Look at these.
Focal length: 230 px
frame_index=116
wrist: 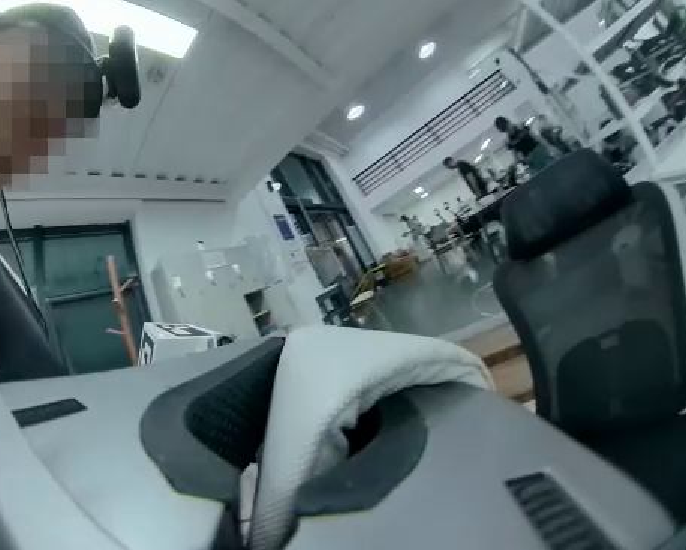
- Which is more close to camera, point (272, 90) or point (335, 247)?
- It looks like point (272, 90) is nearer.
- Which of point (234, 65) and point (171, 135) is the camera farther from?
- Point (171, 135) is further.
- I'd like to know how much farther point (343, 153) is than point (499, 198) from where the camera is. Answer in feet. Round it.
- Estimated 14 feet.
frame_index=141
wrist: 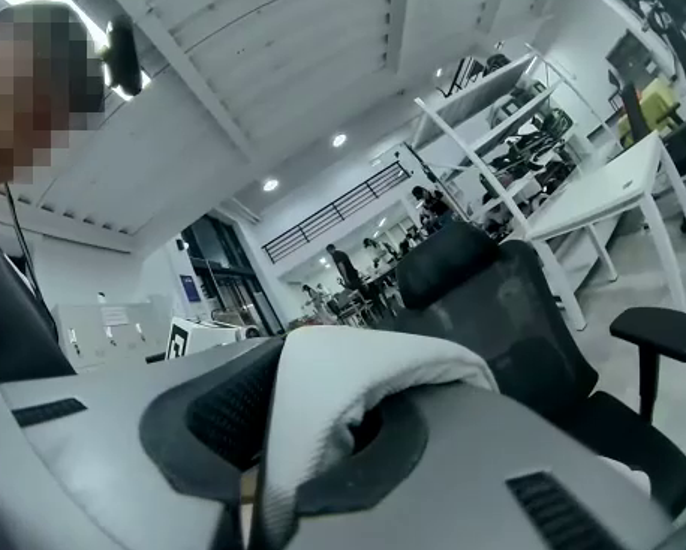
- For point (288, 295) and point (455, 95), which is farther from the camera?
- The farther one is point (288, 295).
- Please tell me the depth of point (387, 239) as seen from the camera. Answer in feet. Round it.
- 16 feet, roughly.
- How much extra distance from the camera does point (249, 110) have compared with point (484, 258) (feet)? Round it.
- Point (249, 110) is 3 feet farther back.
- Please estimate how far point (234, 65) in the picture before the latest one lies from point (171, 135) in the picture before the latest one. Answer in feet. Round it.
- Straight line: 3 feet.
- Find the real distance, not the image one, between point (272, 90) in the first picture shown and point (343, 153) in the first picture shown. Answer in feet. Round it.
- roughly 19 feet
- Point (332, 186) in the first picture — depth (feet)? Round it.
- 21 feet.
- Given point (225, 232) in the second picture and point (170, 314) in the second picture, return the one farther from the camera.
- Point (225, 232) in the second picture sits farther back.
